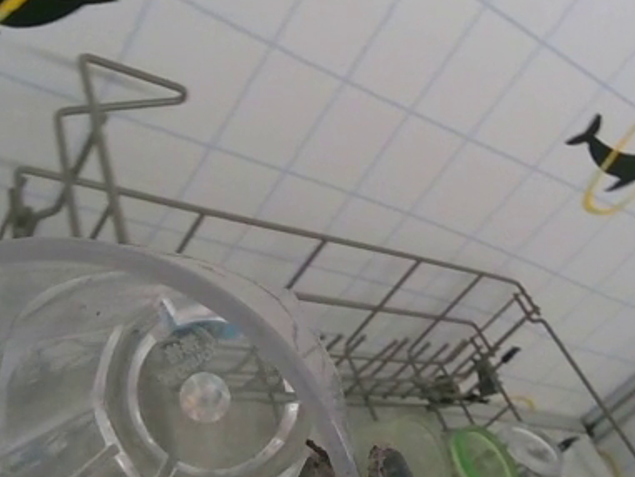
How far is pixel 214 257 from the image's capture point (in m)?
0.543

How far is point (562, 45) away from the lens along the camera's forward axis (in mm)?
491

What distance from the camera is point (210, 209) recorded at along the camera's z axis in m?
0.508

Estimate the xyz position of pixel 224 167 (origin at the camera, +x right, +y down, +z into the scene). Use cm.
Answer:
(-6.8, -5.2, 48.7)

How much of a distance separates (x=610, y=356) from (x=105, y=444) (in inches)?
31.44

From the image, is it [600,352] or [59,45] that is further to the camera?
[600,352]

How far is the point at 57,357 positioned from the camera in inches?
6.40

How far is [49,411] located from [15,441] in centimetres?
1.0

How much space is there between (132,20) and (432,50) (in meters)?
0.204

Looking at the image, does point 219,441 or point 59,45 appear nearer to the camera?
point 219,441

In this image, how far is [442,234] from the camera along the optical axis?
23.40 inches

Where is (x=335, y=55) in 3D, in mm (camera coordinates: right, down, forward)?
(13, -124, 450)

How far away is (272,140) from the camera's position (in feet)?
1.581

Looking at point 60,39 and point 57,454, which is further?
point 60,39

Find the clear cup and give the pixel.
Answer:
(130, 442)

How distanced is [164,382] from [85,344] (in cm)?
2.2

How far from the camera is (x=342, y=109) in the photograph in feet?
1.573

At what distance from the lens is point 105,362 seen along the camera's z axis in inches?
6.66
